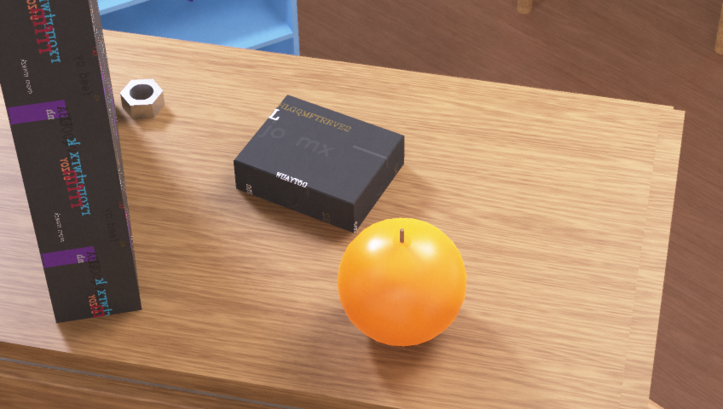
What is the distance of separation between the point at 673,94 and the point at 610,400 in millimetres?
2097

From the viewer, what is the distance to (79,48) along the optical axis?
869 mm

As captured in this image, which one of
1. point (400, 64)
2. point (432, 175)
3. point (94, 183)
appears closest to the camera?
point (94, 183)

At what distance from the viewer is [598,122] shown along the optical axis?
113.7cm

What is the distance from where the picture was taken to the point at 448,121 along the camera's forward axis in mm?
1140

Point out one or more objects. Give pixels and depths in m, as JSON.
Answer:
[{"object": "nut", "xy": [141, 92], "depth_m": 1.157}]

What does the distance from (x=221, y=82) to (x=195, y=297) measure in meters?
0.200

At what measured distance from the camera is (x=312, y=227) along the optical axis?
1073mm

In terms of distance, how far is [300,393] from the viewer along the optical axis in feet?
3.224

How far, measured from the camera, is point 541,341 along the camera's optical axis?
1005 millimetres

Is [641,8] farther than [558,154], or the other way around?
[641,8]

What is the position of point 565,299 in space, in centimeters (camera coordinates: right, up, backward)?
(12.7, -5.9, -102.8)

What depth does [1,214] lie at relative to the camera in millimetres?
1086

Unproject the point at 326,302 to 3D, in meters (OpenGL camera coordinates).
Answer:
(-0.021, -0.061, -1.029)

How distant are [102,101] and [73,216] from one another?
9.0 centimetres

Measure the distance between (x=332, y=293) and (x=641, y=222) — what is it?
0.207 meters

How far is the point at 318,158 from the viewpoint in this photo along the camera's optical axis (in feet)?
3.534

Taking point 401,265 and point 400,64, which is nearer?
point 401,265
